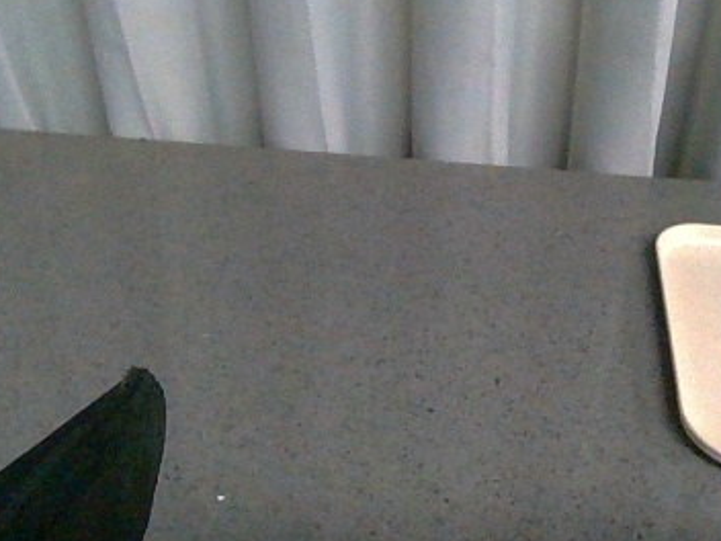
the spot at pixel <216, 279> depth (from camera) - 54 centimetres.
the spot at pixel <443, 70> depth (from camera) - 63 centimetres.
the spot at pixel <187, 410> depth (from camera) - 44 centimetres.
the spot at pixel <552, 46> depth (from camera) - 63 centimetres.
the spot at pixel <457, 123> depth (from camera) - 65 centimetres.
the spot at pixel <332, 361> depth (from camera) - 47 centimetres.
